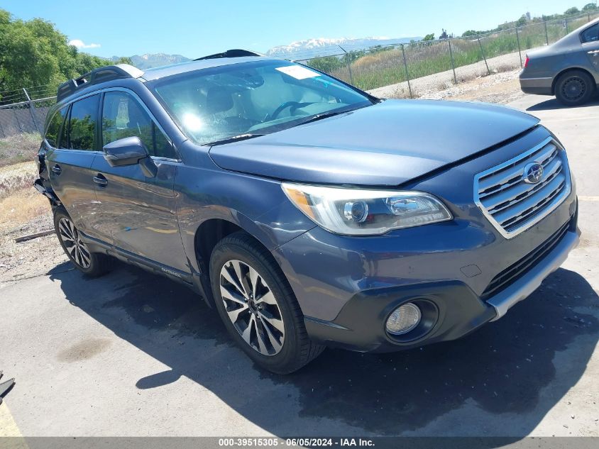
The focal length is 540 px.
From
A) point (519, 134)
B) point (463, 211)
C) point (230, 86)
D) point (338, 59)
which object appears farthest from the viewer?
point (338, 59)

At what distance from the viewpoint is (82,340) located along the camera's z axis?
13.9ft

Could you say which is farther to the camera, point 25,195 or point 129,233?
point 25,195

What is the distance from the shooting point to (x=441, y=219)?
8.20 ft

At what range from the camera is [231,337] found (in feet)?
12.5

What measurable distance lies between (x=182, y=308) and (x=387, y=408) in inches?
87.5

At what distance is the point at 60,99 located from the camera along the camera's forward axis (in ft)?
17.8

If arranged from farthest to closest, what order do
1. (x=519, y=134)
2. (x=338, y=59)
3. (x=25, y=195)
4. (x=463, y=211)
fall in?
(x=338, y=59)
(x=25, y=195)
(x=519, y=134)
(x=463, y=211)

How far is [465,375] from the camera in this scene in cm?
291

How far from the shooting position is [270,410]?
116 inches

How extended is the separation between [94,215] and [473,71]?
65.0 feet

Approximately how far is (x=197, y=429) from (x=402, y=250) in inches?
58.6

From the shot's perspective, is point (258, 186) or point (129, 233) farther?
point (129, 233)

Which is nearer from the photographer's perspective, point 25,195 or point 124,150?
point 124,150

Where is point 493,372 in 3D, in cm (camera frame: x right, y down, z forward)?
(104, 79, 289)

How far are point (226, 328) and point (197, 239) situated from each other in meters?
0.64

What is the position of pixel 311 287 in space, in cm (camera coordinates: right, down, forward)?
(6, 31, 263)

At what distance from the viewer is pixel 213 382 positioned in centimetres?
331

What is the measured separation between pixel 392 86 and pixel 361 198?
19885 mm

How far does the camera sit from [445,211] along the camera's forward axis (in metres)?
2.50

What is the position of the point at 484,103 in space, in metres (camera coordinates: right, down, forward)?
(1.31, -0.85, 3.83)

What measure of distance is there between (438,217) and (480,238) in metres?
0.22

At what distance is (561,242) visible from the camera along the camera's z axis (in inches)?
121
